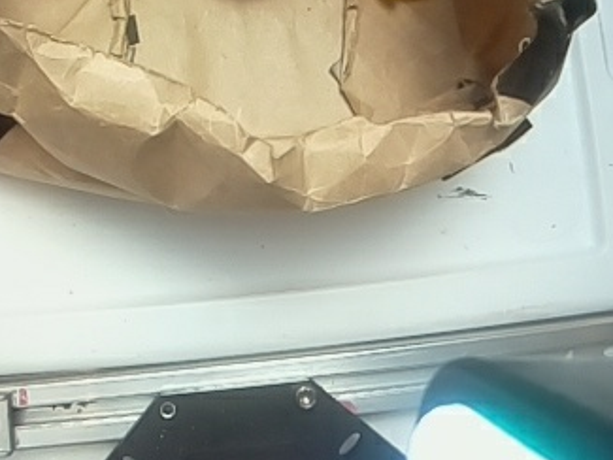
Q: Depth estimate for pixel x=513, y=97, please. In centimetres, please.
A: approximately 20.5 centimetres
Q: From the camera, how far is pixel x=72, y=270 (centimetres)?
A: approximately 27.6 centimetres
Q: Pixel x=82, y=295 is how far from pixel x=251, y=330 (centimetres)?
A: approximately 8.1 centimetres
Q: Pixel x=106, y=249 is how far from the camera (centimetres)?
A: approximately 27.9 centimetres
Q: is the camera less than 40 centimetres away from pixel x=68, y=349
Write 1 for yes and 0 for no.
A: 1
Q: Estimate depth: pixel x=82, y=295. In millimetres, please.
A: approximately 277 millimetres
